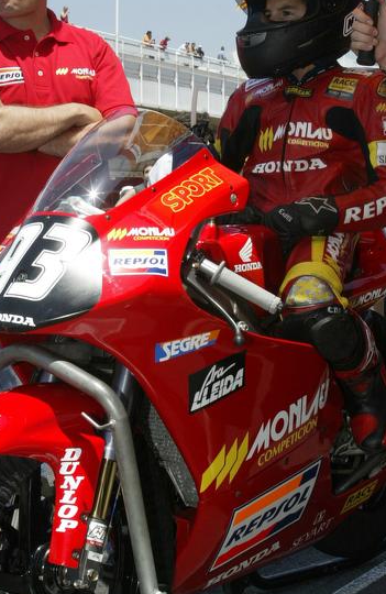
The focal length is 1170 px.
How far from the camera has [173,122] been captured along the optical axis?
10.1 feet

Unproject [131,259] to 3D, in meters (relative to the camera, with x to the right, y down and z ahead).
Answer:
(-0.14, -0.09, 2.66)

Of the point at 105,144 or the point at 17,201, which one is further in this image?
the point at 17,201

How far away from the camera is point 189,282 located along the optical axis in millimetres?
2754

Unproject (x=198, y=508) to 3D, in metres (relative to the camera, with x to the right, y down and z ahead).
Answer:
(0.01, 0.51, 2.86)

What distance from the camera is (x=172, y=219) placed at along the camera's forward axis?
2.79 metres

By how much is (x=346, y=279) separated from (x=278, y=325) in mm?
570

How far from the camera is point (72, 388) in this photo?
2774mm

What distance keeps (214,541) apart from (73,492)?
1.69 feet

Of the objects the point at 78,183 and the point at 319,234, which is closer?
the point at 78,183

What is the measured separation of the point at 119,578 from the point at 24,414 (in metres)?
0.55

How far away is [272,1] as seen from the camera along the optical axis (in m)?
3.79

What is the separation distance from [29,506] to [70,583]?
0.27 meters

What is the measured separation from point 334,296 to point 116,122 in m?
0.81

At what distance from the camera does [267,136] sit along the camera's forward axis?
150 inches

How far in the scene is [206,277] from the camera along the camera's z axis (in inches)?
110

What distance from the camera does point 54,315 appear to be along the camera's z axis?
256cm

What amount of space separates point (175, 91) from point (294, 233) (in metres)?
34.6

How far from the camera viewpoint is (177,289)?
272cm

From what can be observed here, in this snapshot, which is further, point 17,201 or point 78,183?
point 17,201

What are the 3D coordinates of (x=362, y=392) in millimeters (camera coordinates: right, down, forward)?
(503, 283, 3496)

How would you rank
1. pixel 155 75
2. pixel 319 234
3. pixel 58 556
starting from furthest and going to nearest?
pixel 155 75, pixel 319 234, pixel 58 556

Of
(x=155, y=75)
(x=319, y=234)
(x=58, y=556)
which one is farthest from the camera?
(x=155, y=75)
